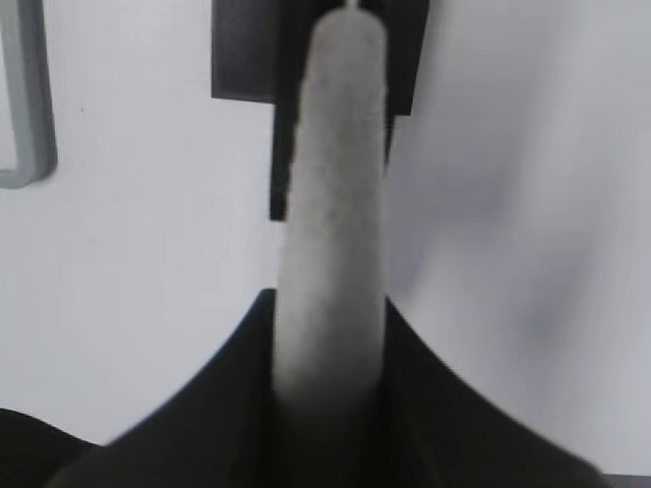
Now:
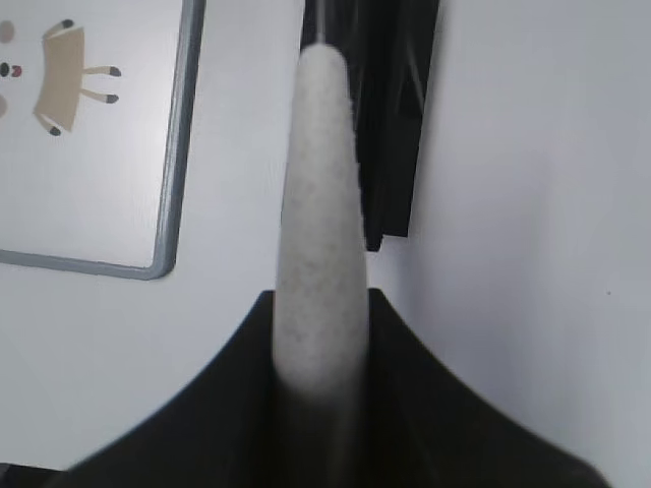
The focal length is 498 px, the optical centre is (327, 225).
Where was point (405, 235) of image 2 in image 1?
[408, 114]
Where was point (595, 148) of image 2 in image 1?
out of view
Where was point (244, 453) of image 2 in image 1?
on the gripper
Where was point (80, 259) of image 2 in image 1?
out of view
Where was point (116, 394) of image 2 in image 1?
[12, 325]
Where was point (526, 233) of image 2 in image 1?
[593, 116]
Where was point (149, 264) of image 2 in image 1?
[12, 167]
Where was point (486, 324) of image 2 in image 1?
[510, 241]
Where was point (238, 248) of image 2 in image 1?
[151, 136]
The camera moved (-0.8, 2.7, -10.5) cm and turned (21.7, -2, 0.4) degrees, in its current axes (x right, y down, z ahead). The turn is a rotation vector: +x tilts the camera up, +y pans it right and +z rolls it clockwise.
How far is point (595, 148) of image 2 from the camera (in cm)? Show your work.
Match in image 1: out of view, so can't triangulate
Depth ≈ 29.8 cm
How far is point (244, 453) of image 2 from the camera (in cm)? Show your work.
Match in image 1: it moves with the camera, so can't triangulate
Depth ≈ 6.2 cm
